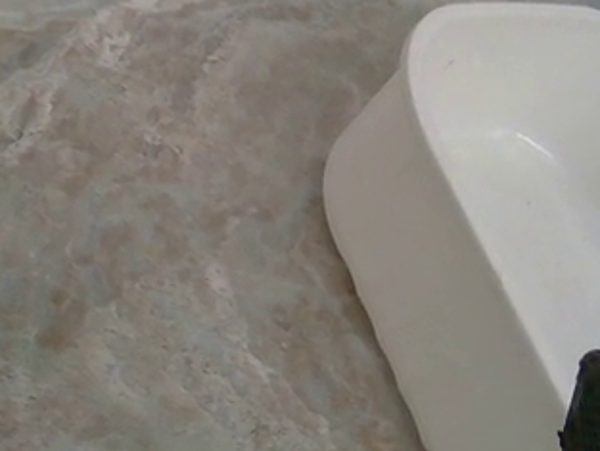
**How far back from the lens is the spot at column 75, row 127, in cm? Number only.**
22.2

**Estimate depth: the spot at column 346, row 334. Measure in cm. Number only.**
24.5

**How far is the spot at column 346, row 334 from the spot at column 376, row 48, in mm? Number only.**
134

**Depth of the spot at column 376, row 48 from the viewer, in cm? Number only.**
32.1

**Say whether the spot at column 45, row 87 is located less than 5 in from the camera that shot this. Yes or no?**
No.

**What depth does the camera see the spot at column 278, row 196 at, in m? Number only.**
0.255

